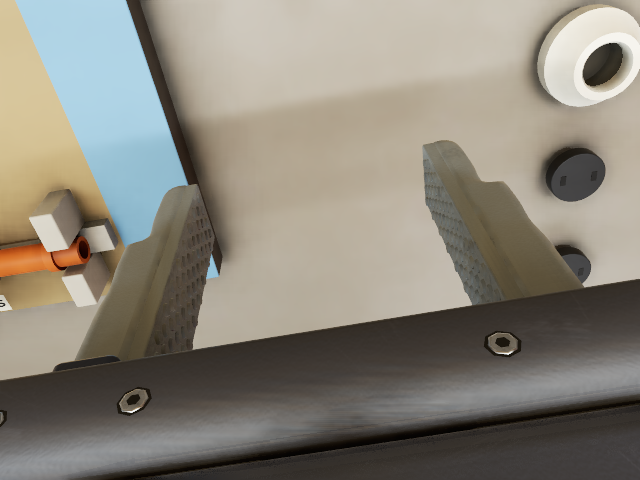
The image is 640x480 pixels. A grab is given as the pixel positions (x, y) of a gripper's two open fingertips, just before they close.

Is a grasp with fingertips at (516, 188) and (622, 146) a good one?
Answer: Yes

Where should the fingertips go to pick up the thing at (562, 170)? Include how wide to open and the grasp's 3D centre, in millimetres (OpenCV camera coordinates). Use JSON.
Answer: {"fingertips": [[533, 199], [607, 136]], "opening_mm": 54, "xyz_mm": [151, -43, 321]}

